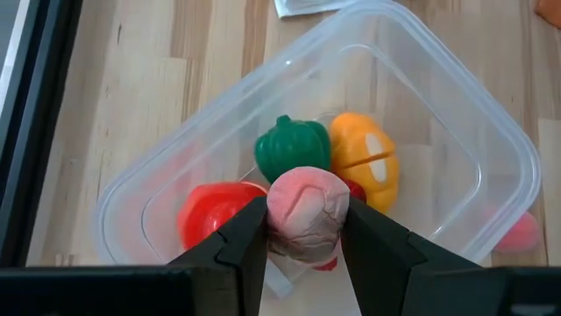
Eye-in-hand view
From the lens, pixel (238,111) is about 21 cm away.
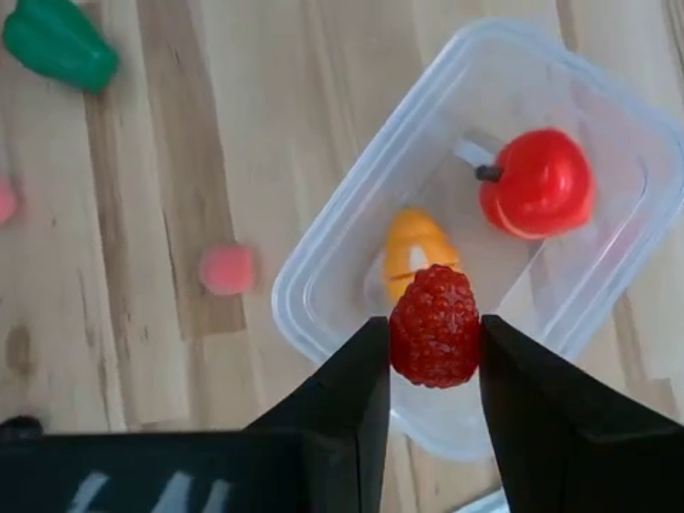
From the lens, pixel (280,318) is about 21 cm away.
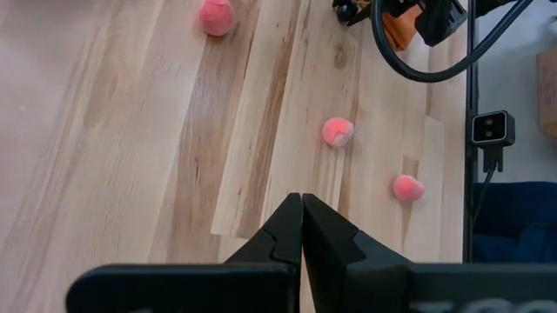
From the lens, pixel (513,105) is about 240 cm away.
